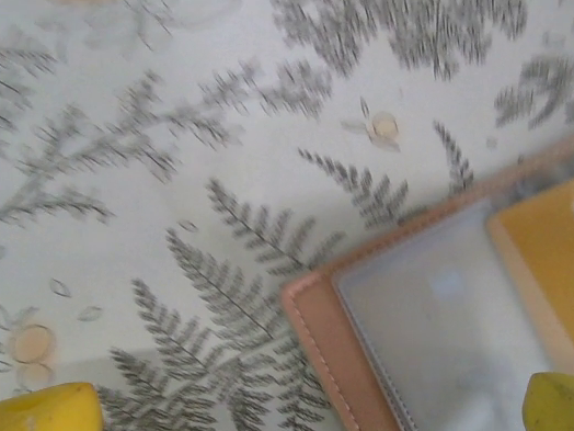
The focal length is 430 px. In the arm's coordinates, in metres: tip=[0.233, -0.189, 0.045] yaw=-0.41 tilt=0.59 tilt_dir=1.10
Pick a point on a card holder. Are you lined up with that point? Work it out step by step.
Card holder: at (422, 327)
Where the gripper would land: (306, 374)
Error right in the picture ≈ 0.035 m
Error up in the picture ≈ 0.013 m
Picture right, in the arm's axes = (cos(yaw), sin(yaw)) = (cos(-0.41), sin(-0.41)) = (0.917, -0.399)
Picture up, in the arm's axes = (-sin(yaw), cos(yaw)) = (0.399, 0.917)
Move = error right × picture right + error up × picture up = 0.035 × (0.917, -0.399) + 0.013 × (0.399, 0.917) = (0.037, -0.002) m
New position = tip + move = (0.233, -0.189) + (0.037, -0.002) = (0.270, -0.191) m
Distance to move = √(0.037² + (-0.002)²) = 0.037 m
Lined up (within 0.02 m)? 0.037 ≥ 0.02, so no
